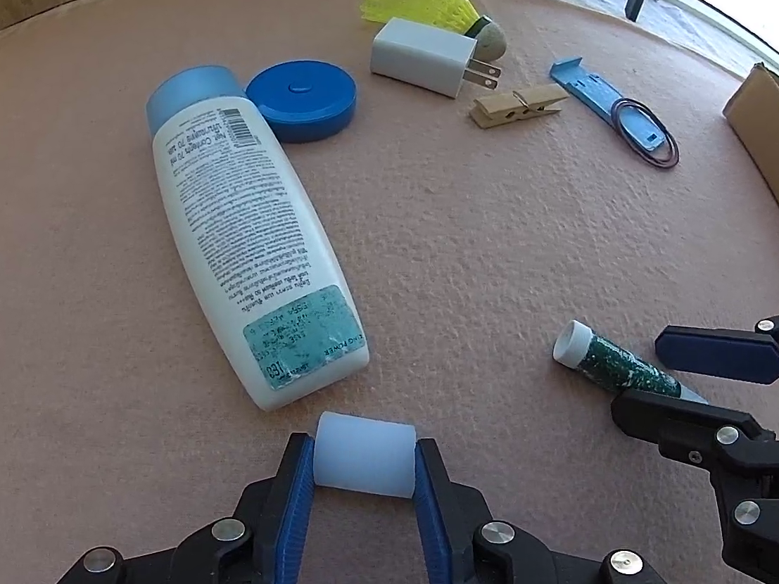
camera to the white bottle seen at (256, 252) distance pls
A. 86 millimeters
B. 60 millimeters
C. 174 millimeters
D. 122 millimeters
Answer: D. 122 millimeters
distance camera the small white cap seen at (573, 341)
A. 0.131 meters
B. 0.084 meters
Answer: A. 0.131 meters
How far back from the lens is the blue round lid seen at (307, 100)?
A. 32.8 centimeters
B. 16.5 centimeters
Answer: B. 16.5 centimeters
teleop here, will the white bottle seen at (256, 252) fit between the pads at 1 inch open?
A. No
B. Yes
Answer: A. No
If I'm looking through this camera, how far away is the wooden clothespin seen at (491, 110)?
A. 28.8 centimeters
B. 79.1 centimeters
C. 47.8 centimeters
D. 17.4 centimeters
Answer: D. 17.4 centimeters
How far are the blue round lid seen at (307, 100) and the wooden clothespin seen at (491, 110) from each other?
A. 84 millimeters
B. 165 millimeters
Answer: A. 84 millimeters
